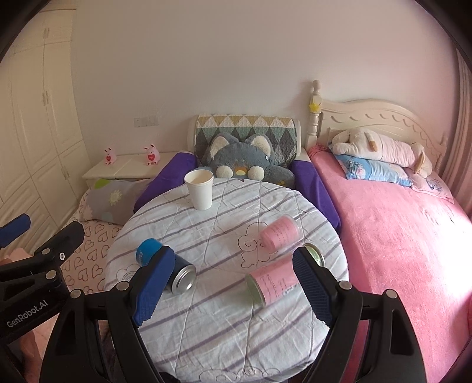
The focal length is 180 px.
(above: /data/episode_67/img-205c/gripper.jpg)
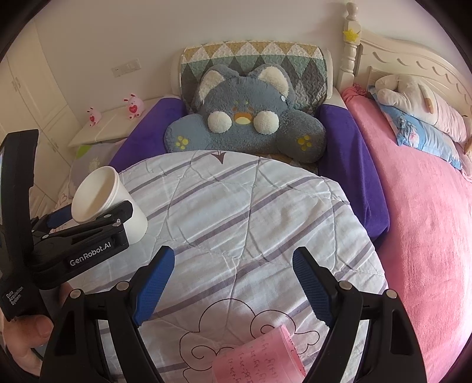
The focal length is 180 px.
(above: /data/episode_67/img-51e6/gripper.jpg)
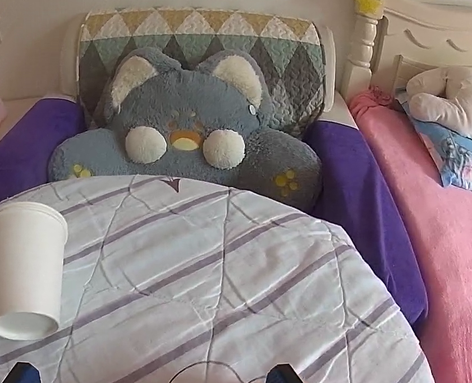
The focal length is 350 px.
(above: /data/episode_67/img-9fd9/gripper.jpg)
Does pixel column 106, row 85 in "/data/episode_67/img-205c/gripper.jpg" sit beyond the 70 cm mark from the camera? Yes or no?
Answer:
yes
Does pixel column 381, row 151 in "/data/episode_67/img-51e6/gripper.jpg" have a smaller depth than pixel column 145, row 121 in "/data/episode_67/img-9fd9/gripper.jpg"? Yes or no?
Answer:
yes
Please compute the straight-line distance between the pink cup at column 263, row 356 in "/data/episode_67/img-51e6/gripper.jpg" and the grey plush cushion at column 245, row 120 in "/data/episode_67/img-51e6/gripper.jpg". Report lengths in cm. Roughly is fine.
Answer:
68
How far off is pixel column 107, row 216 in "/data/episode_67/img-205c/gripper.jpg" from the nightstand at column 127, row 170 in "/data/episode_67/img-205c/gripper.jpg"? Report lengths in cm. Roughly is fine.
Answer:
43
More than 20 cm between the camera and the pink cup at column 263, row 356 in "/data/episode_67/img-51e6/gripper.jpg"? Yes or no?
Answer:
no
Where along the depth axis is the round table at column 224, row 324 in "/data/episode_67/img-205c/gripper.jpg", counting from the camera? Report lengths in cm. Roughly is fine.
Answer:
25
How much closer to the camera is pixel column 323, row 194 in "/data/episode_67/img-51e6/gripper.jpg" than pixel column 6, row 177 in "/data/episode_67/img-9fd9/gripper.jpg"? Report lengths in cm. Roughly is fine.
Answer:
38
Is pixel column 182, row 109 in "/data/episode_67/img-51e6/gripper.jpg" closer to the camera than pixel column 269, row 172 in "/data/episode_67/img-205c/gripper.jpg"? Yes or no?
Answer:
yes
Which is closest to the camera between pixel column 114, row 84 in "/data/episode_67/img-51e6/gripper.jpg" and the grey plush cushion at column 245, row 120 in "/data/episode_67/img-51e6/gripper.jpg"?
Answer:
grey plush cushion at column 245, row 120 in "/data/episode_67/img-51e6/gripper.jpg"
